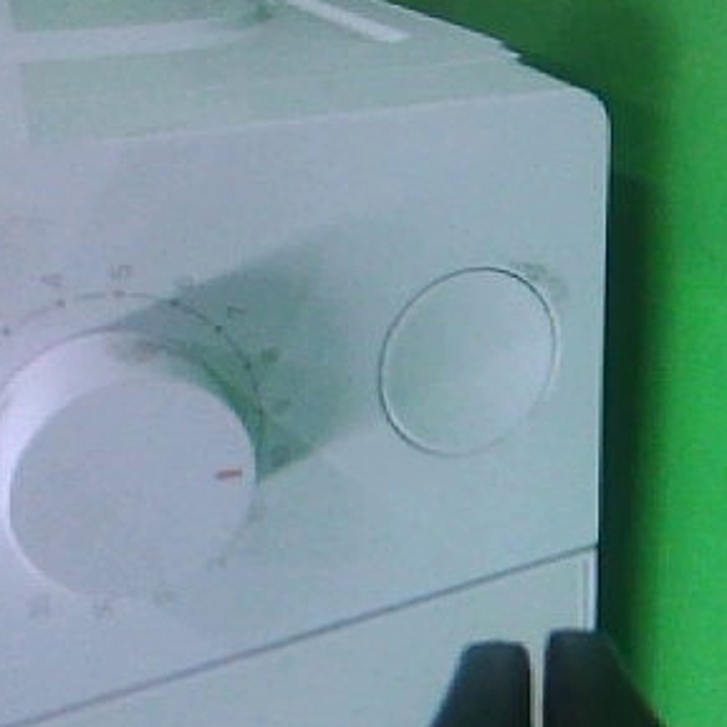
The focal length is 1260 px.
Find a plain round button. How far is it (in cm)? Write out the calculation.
Position in the image: (473, 364)
Opposite edges: (396, 431), (539, 288)
Size in pixels = √((539 - 396)² + (431 - 288)²) = 202 px
Real size ≈ 3.6 cm
Distance from the camera = focal length · real size / size in pixels = 1260 · 3.6 / 202 = 22.5 cm
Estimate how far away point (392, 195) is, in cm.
20.5
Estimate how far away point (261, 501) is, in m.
0.214
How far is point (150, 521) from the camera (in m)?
0.190
